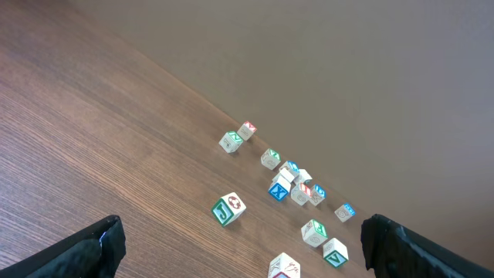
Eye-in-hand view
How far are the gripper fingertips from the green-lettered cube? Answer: 0.243 meters
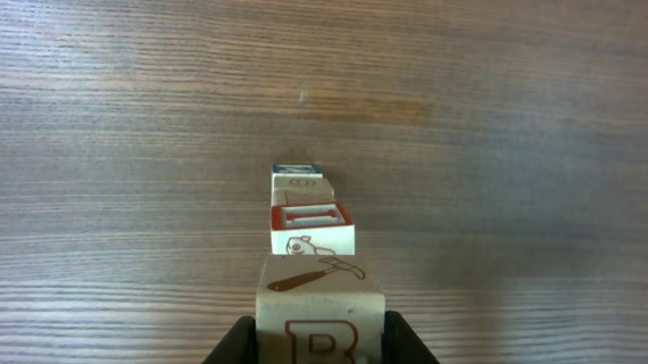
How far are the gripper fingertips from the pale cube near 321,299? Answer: 0.013 meters
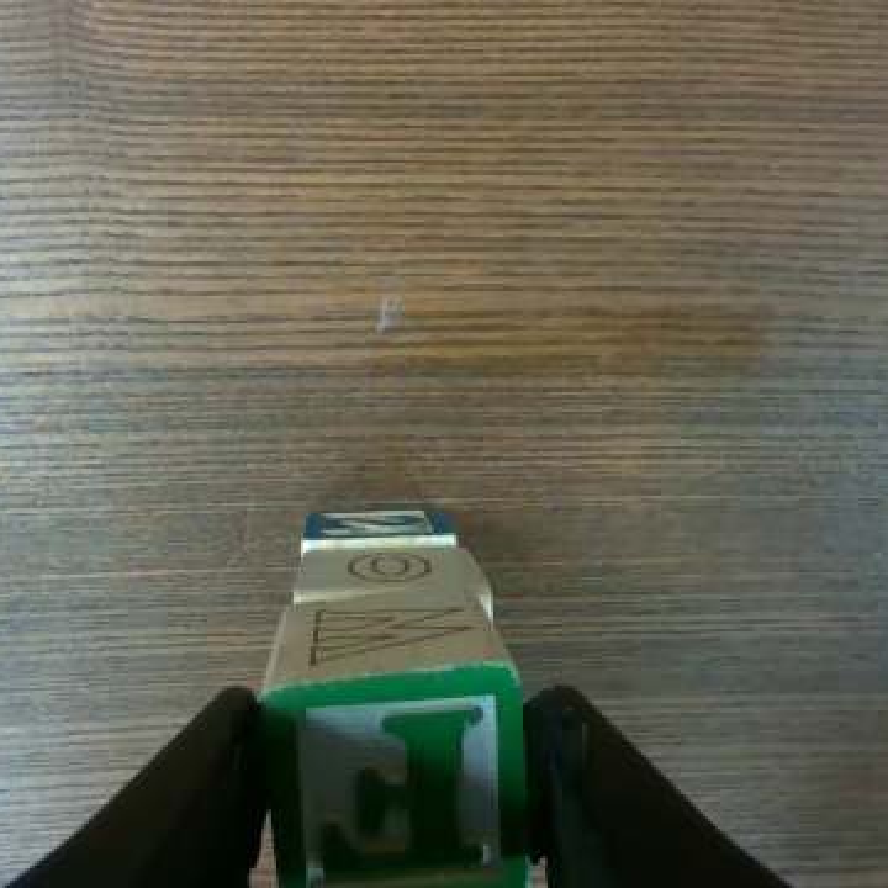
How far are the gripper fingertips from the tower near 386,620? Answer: 0.018 meters
